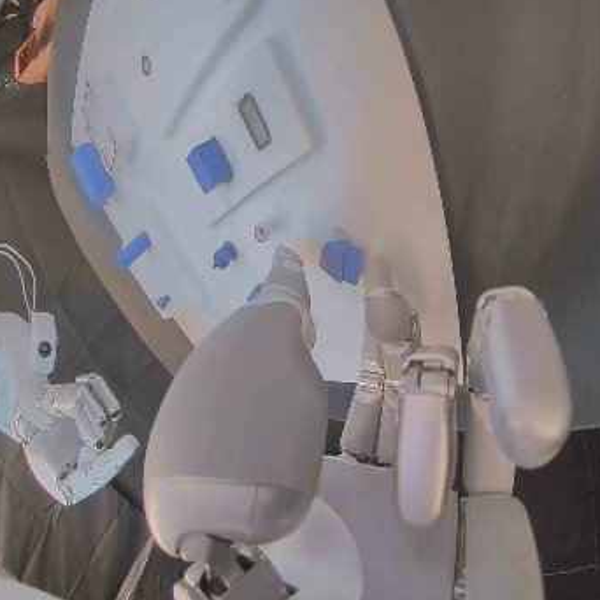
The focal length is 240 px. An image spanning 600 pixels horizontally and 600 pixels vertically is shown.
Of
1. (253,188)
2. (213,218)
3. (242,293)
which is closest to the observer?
(253,188)

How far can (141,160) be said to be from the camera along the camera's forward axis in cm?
19.3

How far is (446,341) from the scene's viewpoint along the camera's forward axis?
0.473ft

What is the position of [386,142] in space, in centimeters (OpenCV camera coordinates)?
(4.0, -6.2, 10.2)

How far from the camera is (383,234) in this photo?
0.421 ft

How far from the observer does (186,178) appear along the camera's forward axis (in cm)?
17.1

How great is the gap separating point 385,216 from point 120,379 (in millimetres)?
1268

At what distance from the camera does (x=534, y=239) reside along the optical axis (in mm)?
88

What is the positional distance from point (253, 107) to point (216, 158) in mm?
35

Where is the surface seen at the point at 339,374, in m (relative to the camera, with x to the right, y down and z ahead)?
(0.039, 0.060, 0.230)

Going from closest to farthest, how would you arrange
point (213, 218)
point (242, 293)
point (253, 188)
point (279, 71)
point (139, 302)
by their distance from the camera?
point (279, 71)
point (253, 188)
point (213, 218)
point (242, 293)
point (139, 302)

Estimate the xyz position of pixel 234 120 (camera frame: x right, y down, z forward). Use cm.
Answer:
(-4.0, -8.3, 12.3)

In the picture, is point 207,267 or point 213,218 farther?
point 207,267

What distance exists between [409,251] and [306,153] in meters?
0.072

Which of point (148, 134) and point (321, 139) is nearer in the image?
point (321, 139)

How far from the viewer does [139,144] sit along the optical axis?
18.2cm

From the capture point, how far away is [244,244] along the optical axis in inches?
7.29

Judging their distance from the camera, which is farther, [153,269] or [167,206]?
[153,269]

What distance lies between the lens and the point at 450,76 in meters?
0.077

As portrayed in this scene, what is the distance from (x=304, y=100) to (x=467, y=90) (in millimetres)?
78

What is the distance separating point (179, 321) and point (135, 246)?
151 mm

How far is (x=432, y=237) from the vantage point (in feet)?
0.378

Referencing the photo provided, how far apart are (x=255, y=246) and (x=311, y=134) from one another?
87mm
